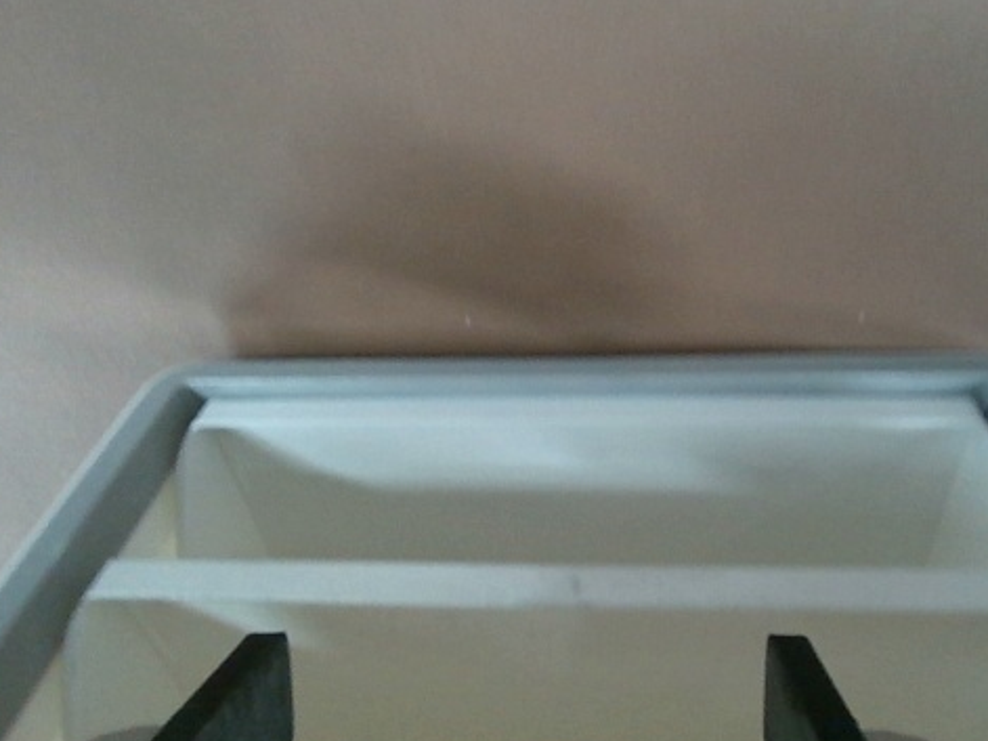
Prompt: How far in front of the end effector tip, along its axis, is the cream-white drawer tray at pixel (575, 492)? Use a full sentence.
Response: To be level with the cream-white drawer tray at pixel (575, 492), the gripper must still advance 11.0 centimetres.

